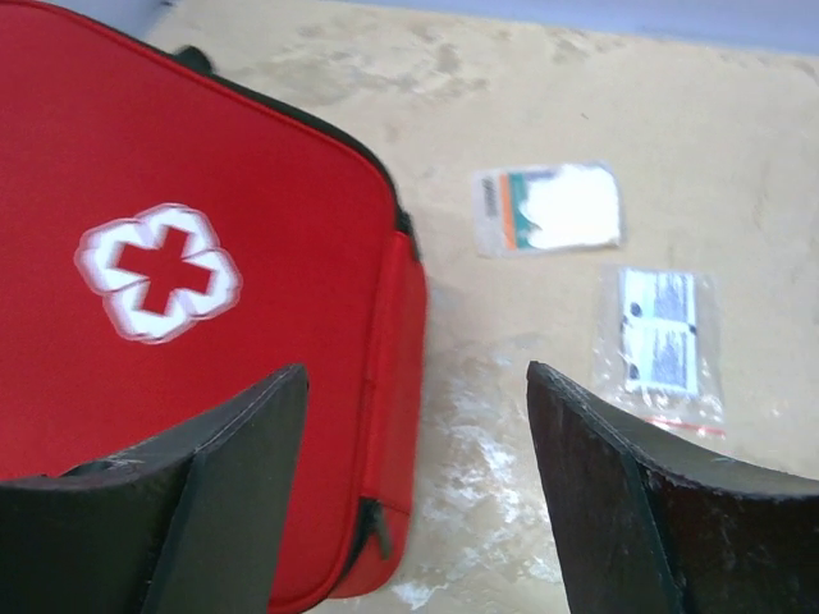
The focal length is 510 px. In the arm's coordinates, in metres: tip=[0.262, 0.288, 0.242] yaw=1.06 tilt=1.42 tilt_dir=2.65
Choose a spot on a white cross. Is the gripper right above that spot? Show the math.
White cross: at (156, 271)
Going straight down, the gripper lands at: (468, 509)
Gap right in the picture ≈ -0.120 m
Gap up in the picture ≈ 0.068 m
Picture right, in the arm's axes = (cos(yaw), sin(yaw)) = (cos(1.06), sin(1.06)) = (0.489, 0.872)
Picture up, in the arm's axes = (-sin(yaw), cos(yaw)) = (-0.872, 0.489)
Move = gap right × picture right + gap up × picture up = -0.120 × (0.489, 0.872) + 0.068 × (-0.872, 0.489) = (-0.118, -0.071) m
New position = tip + move = (0.262, 0.288) + (-0.118, -0.071) = (0.144, 0.217) m
Length of the move = √((-0.118)² + (-0.071)²) = 0.138 m
Lined up (within 0.02 m)? 0.138 ≥ 0.02, so no
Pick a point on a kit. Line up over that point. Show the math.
Kit: at (191, 232)
Going straight down, the gripper lands at: (468, 509)
Gap right in the picture ≈ -0.110 m
Gap up in the picture ≈ 0.093 m
Picture right, in the arm's axes = (cos(yaw), sin(yaw)) = (cos(1.06), sin(1.06)) = (0.489, 0.872)
Picture up, in the arm's axes = (-sin(yaw), cos(yaw)) = (-0.872, 0.489)
Move = gap right × picture right + gap up × picture up = -0.110 × (0.489, 0.872) + 0.093 × (-0.872, 0.489) = (-0.135, -0.050) m
New position = tip + move = (0.262, 0.288) + (-0.135, -0.050) = (0.127, 0.238) m
Length of the move = √((-0.135)² + (-0.050)²) = 0.144 m
Already lined up (within 0.02 m)? 0.144 ≥ 0.02, so no
